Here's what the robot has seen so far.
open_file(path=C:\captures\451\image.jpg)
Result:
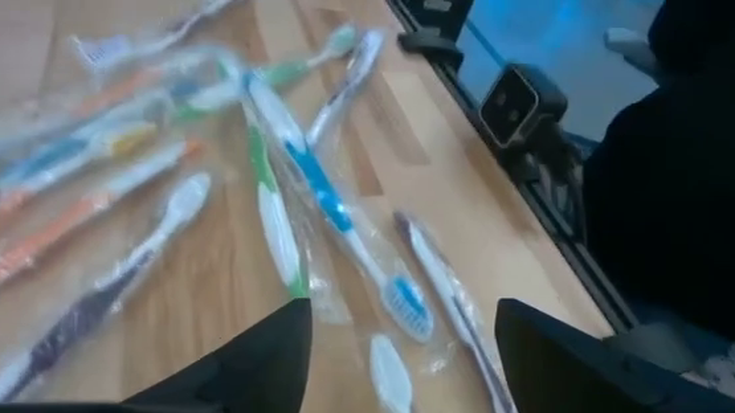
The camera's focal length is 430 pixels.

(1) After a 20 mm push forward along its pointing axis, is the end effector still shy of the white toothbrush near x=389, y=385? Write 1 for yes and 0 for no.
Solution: 1
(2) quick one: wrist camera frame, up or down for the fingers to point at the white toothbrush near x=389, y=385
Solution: down
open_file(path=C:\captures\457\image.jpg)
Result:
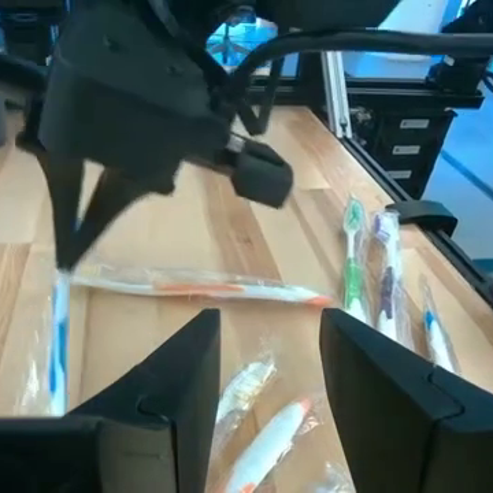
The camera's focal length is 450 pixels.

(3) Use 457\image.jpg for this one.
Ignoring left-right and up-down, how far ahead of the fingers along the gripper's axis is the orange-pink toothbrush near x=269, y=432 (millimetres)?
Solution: approx. 76 mm
